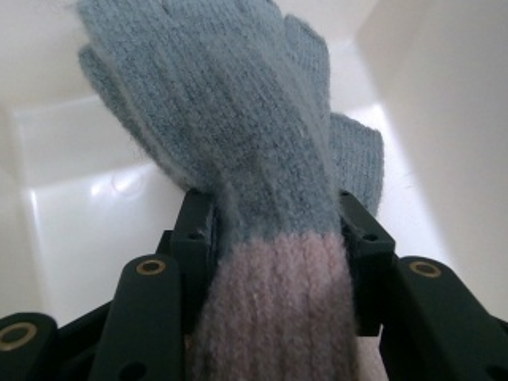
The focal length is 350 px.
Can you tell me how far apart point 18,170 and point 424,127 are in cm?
22.3

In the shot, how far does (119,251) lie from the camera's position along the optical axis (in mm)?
174

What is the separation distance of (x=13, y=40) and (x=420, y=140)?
21.8 cm

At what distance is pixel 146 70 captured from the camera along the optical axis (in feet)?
0.302

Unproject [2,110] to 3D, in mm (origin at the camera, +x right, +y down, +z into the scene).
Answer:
(-135, -43, 177)

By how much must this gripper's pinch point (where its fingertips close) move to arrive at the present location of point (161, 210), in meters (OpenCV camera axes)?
(-0.054, 0.003, 0.068)

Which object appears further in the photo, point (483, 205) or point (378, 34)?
point (378, 34)

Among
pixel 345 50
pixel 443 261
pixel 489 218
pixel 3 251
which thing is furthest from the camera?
pixel 345 50

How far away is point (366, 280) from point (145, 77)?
0.075 metres

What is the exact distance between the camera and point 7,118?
0.179 meters

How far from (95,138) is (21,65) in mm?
49

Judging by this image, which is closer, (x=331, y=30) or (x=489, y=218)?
(x=489, y=218)

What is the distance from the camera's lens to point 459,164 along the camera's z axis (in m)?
0.185

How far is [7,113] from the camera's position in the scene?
179 millimetres

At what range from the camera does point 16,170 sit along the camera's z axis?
0.175m

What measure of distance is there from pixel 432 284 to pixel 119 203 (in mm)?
155

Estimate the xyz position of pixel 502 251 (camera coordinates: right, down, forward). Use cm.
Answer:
(12.3, 3.0, 17.6)

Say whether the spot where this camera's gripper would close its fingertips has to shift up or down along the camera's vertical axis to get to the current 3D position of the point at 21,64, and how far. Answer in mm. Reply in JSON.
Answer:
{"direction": "up", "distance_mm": 71}

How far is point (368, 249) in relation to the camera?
7.6 centimetres

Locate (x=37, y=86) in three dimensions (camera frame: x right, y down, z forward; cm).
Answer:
(-11.5, -5.5, 17.7)

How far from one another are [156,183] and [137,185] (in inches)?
0.40

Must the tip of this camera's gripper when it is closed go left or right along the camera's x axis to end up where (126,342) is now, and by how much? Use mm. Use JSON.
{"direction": "left", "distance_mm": 23}

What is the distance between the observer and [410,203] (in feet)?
0.671

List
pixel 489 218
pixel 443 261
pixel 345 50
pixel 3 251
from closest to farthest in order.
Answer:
pixel 3 251
pixel 489 218
pixel 443 261
pixel 345 50

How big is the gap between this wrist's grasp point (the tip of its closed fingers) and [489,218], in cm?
13.1

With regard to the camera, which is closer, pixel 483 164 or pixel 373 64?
pixel 483 164

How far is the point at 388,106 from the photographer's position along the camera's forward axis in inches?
8.54
